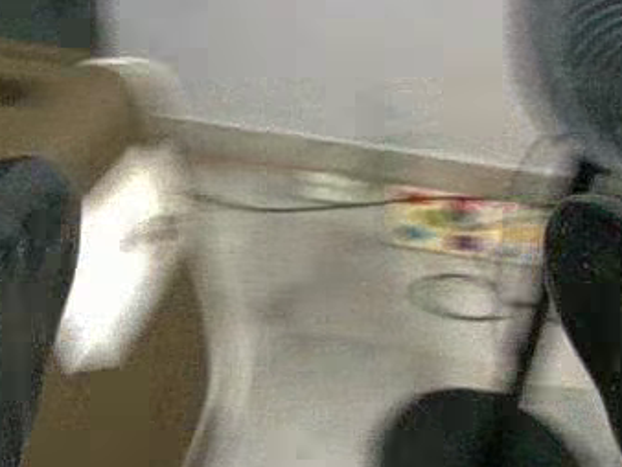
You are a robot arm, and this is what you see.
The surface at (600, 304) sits 92 millimeters from the camera.
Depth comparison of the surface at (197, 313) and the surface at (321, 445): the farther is the surface at (321, 445).
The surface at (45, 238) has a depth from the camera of 86 millimeters.
